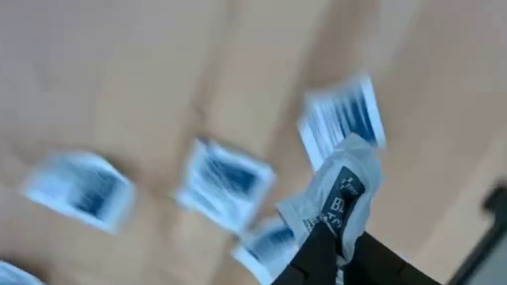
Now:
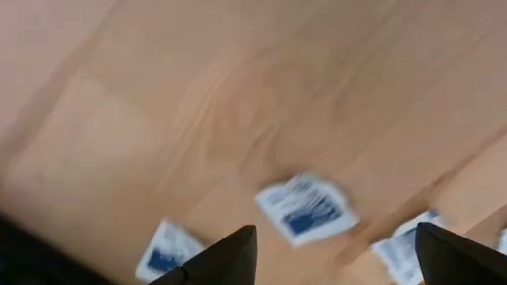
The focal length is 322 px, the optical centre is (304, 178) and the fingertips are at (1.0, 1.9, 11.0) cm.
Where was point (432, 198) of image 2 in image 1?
[198, 123]
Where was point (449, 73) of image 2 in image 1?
out of view
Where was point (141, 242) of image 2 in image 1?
out of view
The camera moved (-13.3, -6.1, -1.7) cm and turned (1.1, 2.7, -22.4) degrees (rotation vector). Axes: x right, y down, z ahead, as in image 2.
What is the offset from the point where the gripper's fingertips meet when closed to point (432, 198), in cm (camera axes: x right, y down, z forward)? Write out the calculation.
Same point in image 1: (198, 123)
Lens distortion: small
Corrected for the turn = (198, 123) rotated by (-1.1, -2.7, 22.4) degrees = (210, 89)
Shift in x = 210 - 432 = -222 px
Pixels from centre = 210 - 304 = -94 px
Depth = (focal length * move right - pixels from centre * move ahead) / shift = (322 * (-13.3) - (-94) * (-1.7)) / (-222) = (-4282.6 - 159.8) / (-222) = -4442.4 / (-222) = 20.0 cm
Right of the camera = (x - centre x) * depth / focal length = (432 - 304) * 20.0 / 322 = 8.0 cm
Down from the camera = (y - centre y) * depth / focal length = (198 - 178) * 20.0 / 322 = 1.2 cm
Offset = (right, down, depth) - fingertips = (8.0, 1.2, 20.0) - (1.0, 1.9, 11.0) = (7.0, -0.7, 9.0) cm
Between the fingers? no
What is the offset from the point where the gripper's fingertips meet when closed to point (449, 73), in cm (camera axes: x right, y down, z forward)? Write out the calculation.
Same point in image 1: out of view, so can't triangulate
Estimated depth ~ 16.7 cm
Right of the camera = (x - centre x) * depth / focal length = (449 - 304) * 16.7 / 322 = 7.5 cm
Down from the camera = (y - centre y) * depth / focal length = (73 - 178) * 16.7 / 322 = -5.4 cm
Offset = (right, down, depth) - fingertips = (7.5, -5.4, 16.7) - (1.0, 1.9, 11.0) = (6.5, -7.3, 5.7) cm
Between the fingers? no
